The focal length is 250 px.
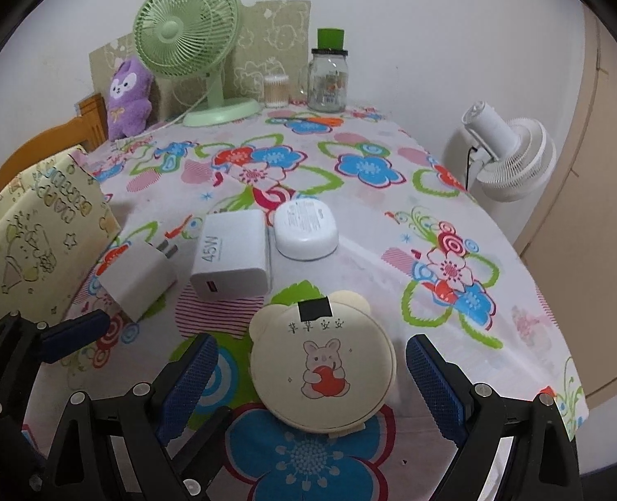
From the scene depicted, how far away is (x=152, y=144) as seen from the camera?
14.70 inches

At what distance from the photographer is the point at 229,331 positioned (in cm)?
13.4

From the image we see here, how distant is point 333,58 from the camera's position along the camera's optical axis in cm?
37.9

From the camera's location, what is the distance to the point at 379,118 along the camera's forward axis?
453mm

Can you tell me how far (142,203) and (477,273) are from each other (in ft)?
1.071

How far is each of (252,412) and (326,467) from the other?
45 millimetres

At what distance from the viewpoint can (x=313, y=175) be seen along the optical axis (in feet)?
0.848

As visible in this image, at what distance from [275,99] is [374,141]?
27.7 cm

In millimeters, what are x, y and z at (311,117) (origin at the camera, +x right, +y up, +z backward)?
(6, 247, -424)

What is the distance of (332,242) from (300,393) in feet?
0.326

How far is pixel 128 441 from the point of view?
40 millimetres

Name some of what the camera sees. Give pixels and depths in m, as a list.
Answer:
- round bunny case (322, 362): 0.115 m
- table (457, 216): 0.219 m

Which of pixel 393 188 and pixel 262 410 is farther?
pixel 393 188

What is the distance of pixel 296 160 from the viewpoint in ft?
0.932

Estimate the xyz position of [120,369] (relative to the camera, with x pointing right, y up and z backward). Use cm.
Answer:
(-11.5, -6.9, -10.9)

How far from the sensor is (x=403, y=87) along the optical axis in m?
0.536

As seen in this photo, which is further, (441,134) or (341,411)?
(441,134)

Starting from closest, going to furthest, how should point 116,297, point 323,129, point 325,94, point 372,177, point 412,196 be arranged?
point 116,297, point 412,196, point 372,177, point 323,129, point 325,94
